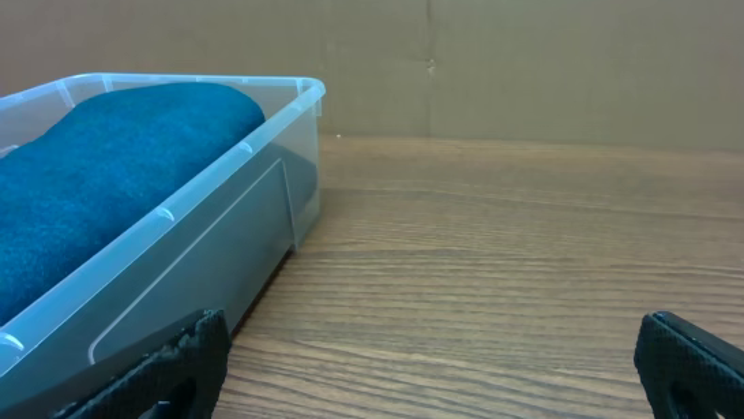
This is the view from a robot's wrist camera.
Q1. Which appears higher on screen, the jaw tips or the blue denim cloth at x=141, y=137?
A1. the blue denim cloth at x=141, y=137

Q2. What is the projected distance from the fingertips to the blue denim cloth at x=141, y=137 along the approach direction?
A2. 0.216 meters

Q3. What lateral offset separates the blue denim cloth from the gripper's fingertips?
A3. 0.205 meters left

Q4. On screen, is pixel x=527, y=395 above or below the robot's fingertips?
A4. below

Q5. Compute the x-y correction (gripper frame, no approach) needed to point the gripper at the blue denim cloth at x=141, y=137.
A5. 0.205 meters left, 0.034 meters down

